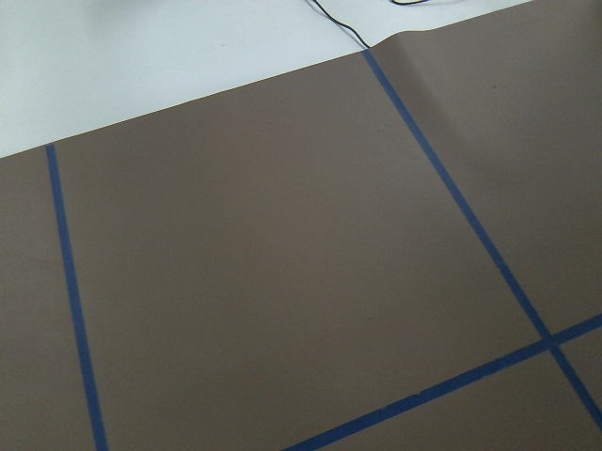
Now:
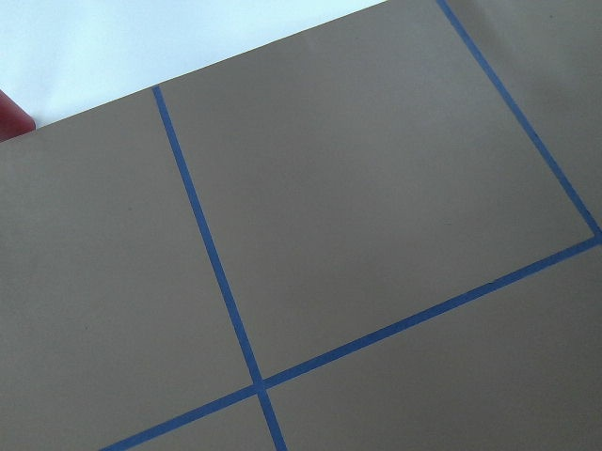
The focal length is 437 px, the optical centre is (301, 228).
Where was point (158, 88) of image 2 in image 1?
[52, 147]
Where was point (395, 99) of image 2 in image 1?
[318, 169]
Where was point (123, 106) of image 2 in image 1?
[10, 165]
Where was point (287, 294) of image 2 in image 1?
[166, 404]
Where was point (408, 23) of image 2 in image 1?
[339, 87]
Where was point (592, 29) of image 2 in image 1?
[537, 102]
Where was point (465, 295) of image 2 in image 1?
[384, 411]
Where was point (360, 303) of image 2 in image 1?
[255, 419]
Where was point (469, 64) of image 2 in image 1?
[403, 134]
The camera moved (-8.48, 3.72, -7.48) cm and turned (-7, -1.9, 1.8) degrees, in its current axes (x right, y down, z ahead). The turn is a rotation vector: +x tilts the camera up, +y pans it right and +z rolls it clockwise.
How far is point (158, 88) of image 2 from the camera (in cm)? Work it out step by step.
Match in image 1: (52, 147)
Lens distortion: small
Without the rotation = (52, 147) rotated by (7, 1.9, -1.8) degrees = (61, 100)
Parallax in x = 61 - 158 = -97 px
Pixels from centre = 61 - 301 = -240 px
Depth = (focal length * move right - pixels from centre * move ahead) / parallax = (437 * (-8.48) - (-240) * (-7.48)) / (-97) = (-3705.76 - 1795.2) / (-97) = -5500.96 / (-97) = 56.7 cm
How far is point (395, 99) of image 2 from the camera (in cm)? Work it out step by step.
Match in image 1: (318, 169)
Lens distortion: small
Without the rotation = (318, 169) rotated by (7, 1.9, -1.8) degrees = (330, 113)
Parallax in x = 330 - 395 = -65 px
Pixels from centre = 330 - 301 = 29 px
Depth = (focal length * move right - pixels from centre * move ahead) / parallax = (437 * (-8.48) - 29 * (-7.48)) / (-65) = (-3705.76 - (-216.92)) / (-65) = -3488.84 / (-65) = 53.7 cm
